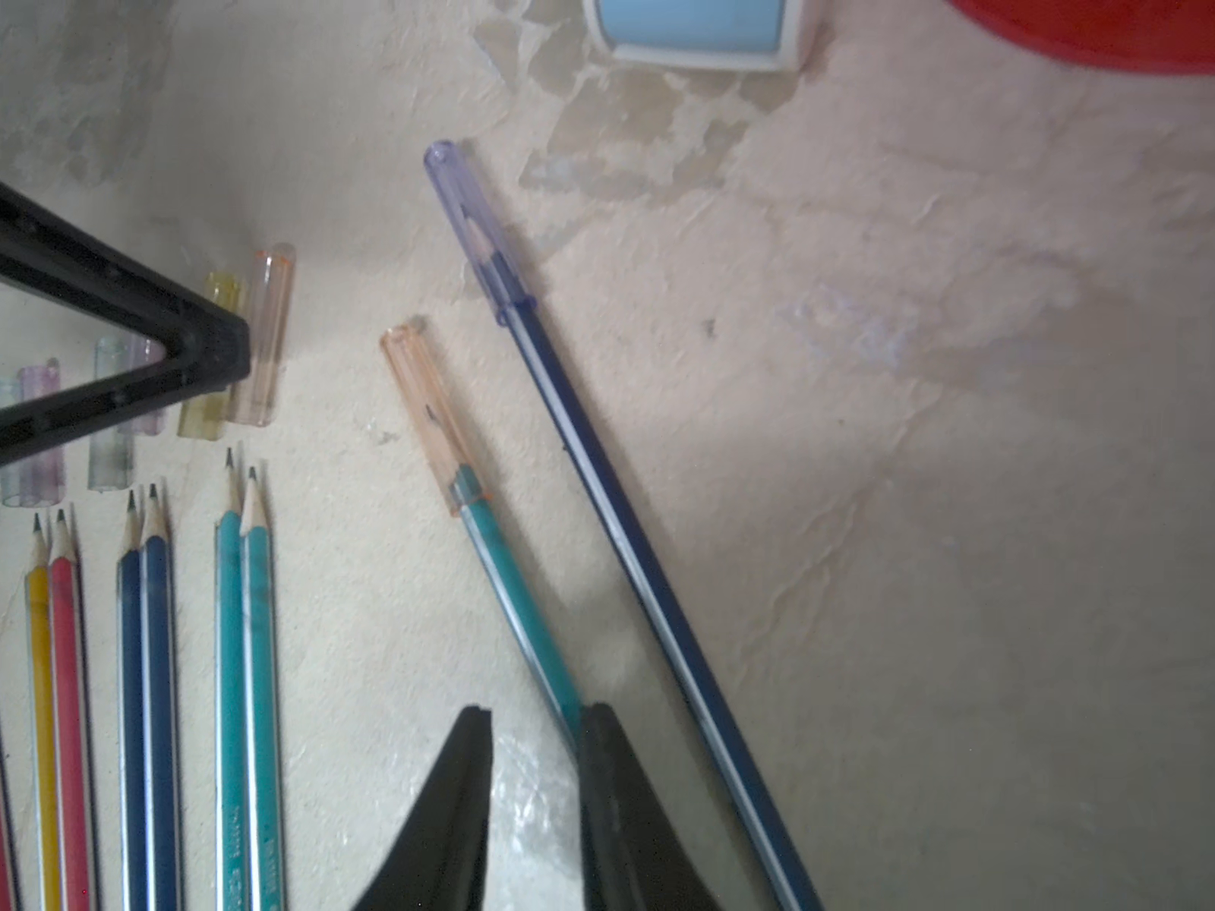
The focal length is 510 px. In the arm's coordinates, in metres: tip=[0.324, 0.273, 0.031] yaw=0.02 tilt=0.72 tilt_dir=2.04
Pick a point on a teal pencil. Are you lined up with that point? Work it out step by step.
Teal pencil: pixel (267, 855)
Going straight down, the gripper lands at: (562, 719)
Offset right in the image ≈ -0.081 m
Offset up in the image ≈ -0.040 m
Image right, in the arm's axes = (cos(yaw), sin(yaw)) = (cos(0.02), sin(0.02)) = (1.000, 0.020)
Image up, in the arm's axes = (-sin(yaw), cos(yaw)) = (-0.020, 1.000)
Move = offset right * image right + offset up * image up = -0.081 * (1.000, 0.020) + (-0.040) * (-0.020, 1.000) = (-0.080, -0.042) m
Target = tip + move = (0.324, 0.273) + (-0.080, -0.042) = (0.244, 0.231) m
Distance to move = sqrt((-0.080)^2 + (-0.042)^2) = 0.090 m
Lined up (within 0.02 m)? 0.090 >= 0.02, so no
